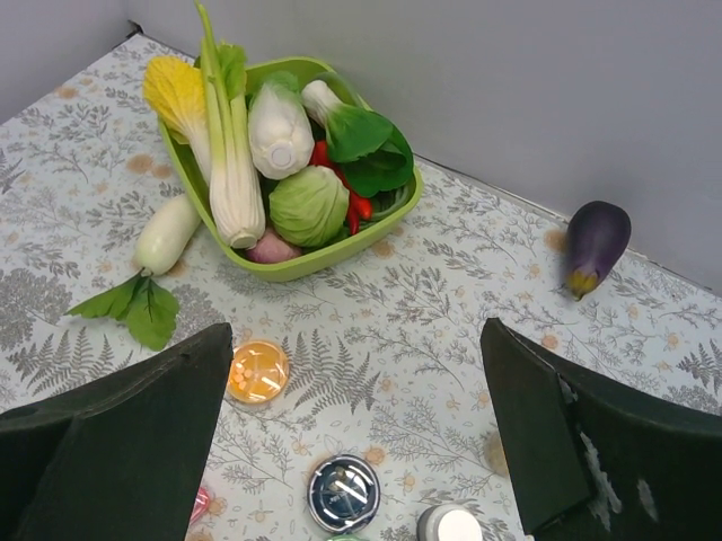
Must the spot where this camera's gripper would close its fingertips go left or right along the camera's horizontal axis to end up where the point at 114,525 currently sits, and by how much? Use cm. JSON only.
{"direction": "left", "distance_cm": 4.3}

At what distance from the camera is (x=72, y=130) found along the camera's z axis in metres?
0.703

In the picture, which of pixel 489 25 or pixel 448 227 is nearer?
pixel 489 25

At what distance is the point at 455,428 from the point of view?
50.4cm

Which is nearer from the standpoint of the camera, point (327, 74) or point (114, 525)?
point (114, 525)

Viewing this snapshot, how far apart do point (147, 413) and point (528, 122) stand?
60.8 centimetres

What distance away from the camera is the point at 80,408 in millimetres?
77

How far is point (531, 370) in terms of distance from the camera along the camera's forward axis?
0.351 feet

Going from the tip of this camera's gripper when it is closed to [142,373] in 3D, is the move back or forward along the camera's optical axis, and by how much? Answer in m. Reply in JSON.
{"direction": "back", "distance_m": 0.052}

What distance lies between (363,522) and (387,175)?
1.317ft

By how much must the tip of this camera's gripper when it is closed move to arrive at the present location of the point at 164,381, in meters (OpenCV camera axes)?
(-0.042, 0.004, -0.053)

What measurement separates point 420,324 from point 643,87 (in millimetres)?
368

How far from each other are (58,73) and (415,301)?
2.489 ft

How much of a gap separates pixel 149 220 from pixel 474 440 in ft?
1.702

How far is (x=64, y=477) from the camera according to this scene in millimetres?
65

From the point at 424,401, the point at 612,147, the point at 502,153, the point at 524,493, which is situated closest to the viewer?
the point at 524,493

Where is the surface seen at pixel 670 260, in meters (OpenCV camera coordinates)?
(0.444, -0.021, 0.629)

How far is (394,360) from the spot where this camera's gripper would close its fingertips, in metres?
0.403

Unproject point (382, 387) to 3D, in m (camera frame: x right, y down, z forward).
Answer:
(0.025, 0.132, 0.524)

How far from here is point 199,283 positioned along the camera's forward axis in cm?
57.9

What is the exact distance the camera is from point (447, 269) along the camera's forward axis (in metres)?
0.608

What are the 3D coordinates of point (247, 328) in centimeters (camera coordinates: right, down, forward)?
(-14.2, 6.6, 55.2)

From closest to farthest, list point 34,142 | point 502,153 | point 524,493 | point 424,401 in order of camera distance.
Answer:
point 524,493 → point 424,401 → point 502,153 → point 34,142

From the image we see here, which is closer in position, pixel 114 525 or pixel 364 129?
pixel 114 525

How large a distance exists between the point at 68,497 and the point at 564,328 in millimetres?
594

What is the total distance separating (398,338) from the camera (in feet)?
1.820

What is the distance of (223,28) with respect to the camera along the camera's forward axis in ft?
2.421
